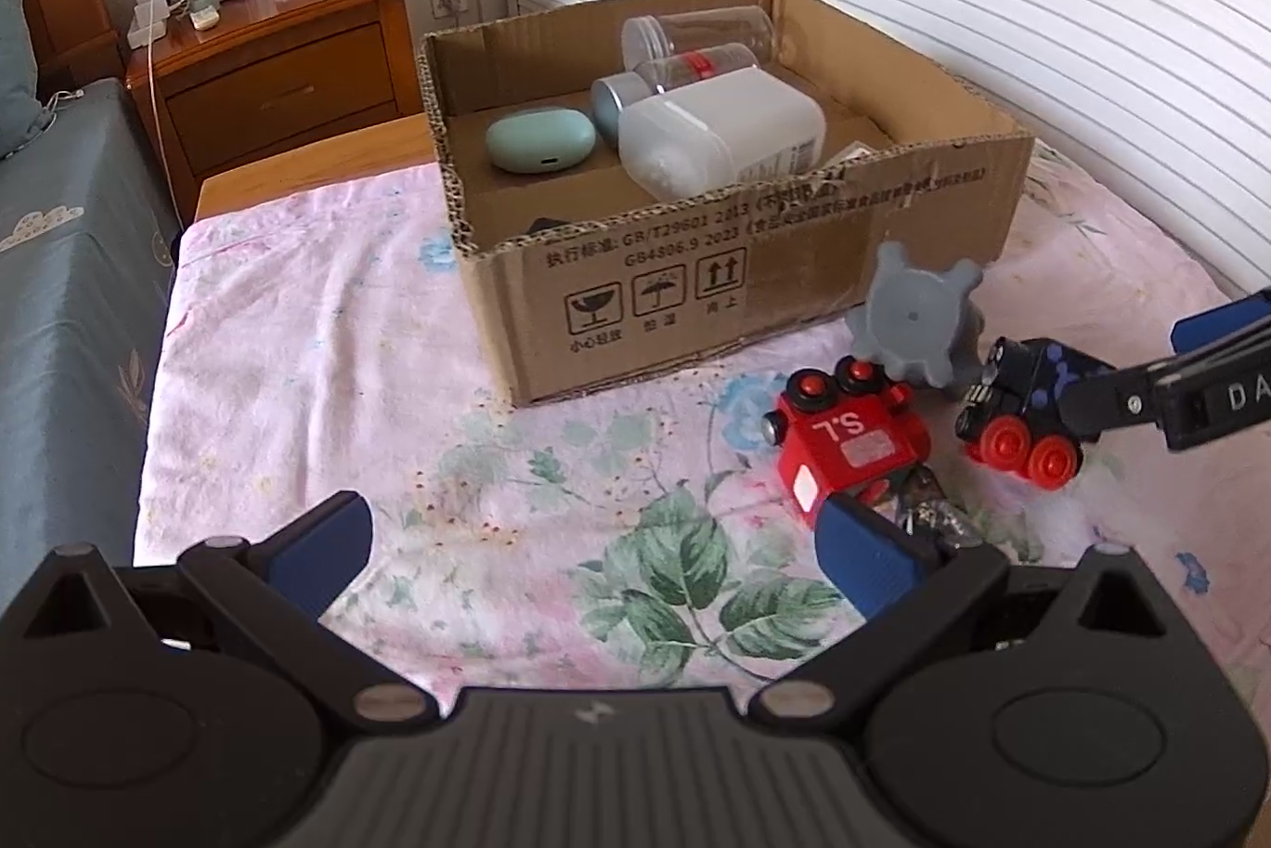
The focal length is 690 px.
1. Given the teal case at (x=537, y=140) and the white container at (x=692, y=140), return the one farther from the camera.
The teal case is farther.
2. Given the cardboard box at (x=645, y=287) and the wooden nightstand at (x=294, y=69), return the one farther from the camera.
The wooden nightstand is farther.
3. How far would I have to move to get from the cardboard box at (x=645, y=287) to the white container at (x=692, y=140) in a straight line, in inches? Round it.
Best guess: 4 inches.
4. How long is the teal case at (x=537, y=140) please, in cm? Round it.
Maybe 6 centimetres.
